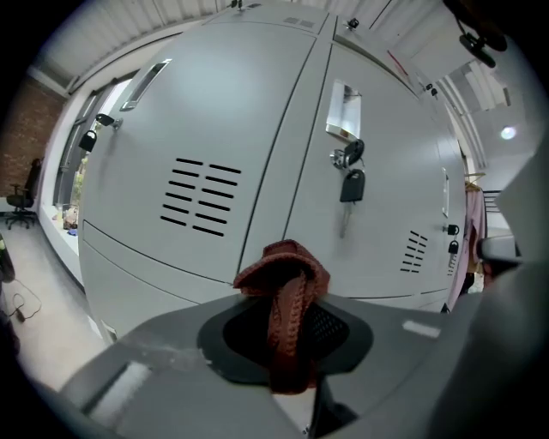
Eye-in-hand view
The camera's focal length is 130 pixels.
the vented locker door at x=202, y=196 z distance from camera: 9.5 centimeters.
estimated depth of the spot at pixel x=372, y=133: 11.0 centimeters.
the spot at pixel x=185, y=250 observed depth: 9.6 centimeters.
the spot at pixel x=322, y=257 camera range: 11.3 centimeters.
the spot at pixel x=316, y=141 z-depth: 10.3 centimeters.
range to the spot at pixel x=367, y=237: 11.8 centimeters.
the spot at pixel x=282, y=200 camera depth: 10.4 centimeters.
